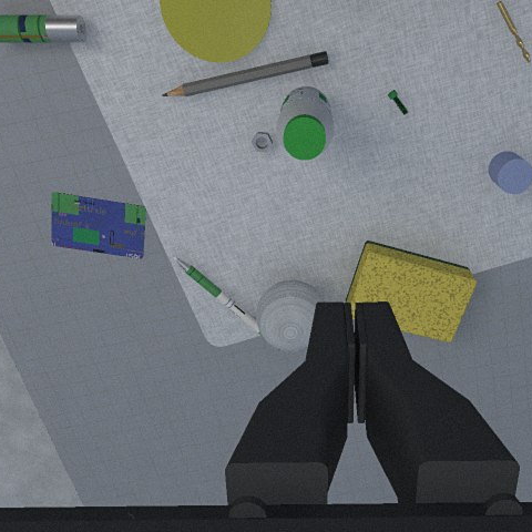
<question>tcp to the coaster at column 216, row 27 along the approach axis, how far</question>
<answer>413 mm</answer>
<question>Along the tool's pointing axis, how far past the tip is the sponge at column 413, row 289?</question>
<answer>382 mm</answer>
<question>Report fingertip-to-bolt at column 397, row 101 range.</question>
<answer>417 mm</answer>
